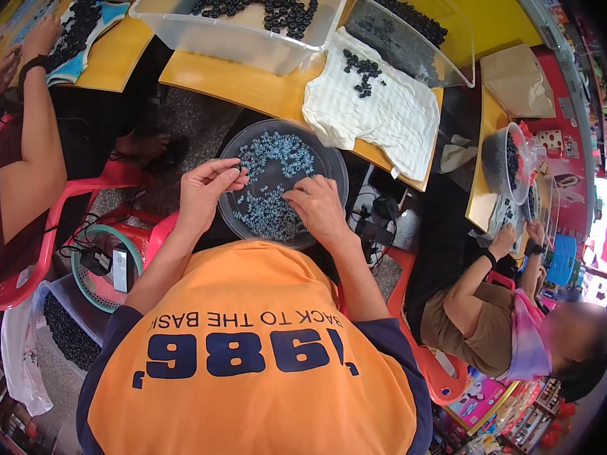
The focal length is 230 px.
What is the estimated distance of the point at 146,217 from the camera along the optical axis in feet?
2.498

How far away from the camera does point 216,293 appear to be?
0.844 feet

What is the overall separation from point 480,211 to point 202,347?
0.694 meters

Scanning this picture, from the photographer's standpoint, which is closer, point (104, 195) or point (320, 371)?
point (320, 371)

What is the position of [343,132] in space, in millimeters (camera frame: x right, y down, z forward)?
(73, -169, 392)

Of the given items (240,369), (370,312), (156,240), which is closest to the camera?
(240,369)

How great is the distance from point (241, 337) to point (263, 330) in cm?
2.5

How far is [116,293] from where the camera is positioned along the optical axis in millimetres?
515

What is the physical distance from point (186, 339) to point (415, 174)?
51.0cm

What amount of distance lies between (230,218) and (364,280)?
26.4cm

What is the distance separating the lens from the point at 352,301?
1.332ft

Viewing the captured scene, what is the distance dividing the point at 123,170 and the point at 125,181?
40 millimetres

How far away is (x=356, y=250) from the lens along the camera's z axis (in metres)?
0.392

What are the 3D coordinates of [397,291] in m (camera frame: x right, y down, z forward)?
(0.351, 0.236, 0.803)

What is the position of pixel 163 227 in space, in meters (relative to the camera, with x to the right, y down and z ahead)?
(-0.249, 0.000, 0.366)

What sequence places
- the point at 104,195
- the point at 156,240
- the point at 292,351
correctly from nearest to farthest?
the point at 292,351 < the point at 156,240 < the point at 104,195

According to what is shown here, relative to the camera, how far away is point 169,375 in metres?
0.155

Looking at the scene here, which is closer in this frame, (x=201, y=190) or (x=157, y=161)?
(x=201, y=190)

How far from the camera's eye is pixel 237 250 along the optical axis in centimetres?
36.1

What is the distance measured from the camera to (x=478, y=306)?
1.509 feet

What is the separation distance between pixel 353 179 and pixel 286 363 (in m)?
0.654

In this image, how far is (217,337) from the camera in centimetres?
20.3
